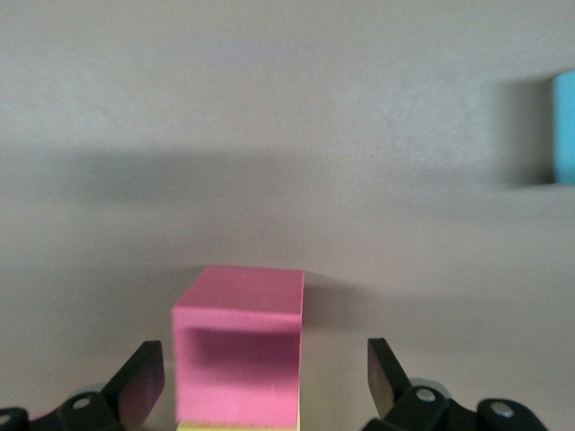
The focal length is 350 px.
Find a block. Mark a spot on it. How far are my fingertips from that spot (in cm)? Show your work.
Where the fingertips would meet: at (266, 343), depth ≈ 16.4 cm
Block: at (236, 322), depth ≈ 15.8 cm
Ahead = object depth − fingertip depth = 15.8 − 16.4 = -0.6 cm
Right of the fingertips ≈ -1.3 cm
Down from the fingertips ≈ -1.2 cm
Distance = √(ahead² + right² + down²) = √((-0.6)² + (-1.3)² + (-1.2)²) = 1.9 cm
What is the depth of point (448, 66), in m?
0.18
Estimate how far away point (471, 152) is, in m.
0.19
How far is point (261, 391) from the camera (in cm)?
16.2
